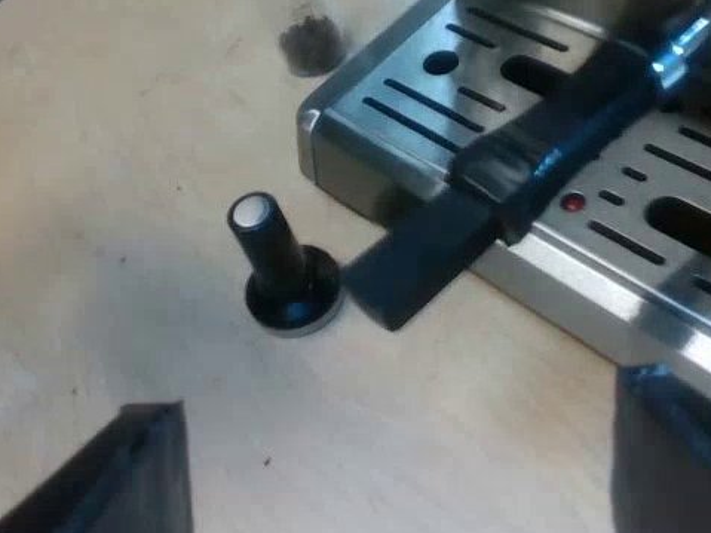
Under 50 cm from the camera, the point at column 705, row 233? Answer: Yes
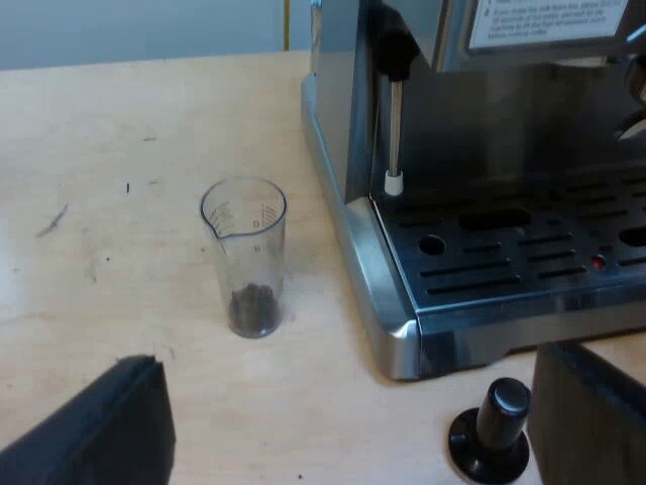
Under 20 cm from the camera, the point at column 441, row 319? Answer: No
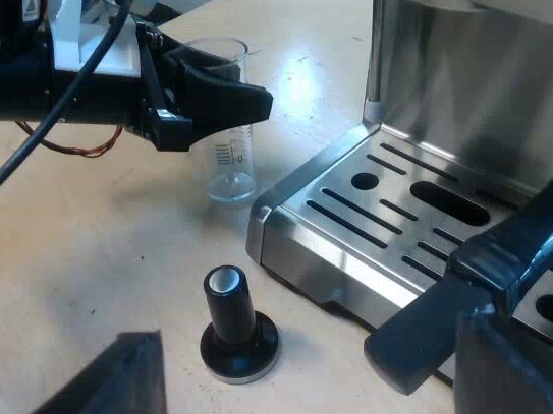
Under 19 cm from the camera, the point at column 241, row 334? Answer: No
